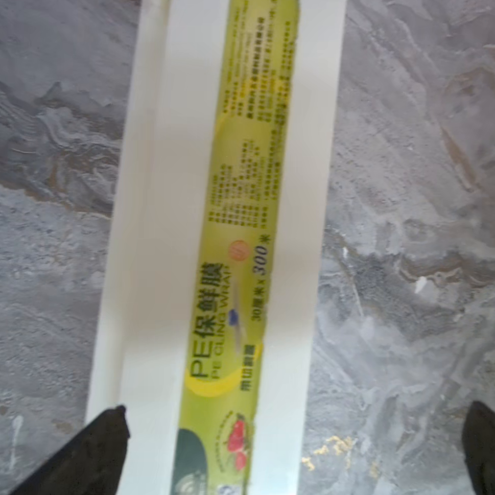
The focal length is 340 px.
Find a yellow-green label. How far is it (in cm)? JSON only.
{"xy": [215, 442], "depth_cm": 13.2}
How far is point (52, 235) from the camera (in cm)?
20.4
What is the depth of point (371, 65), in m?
0.25
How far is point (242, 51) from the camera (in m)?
0.14
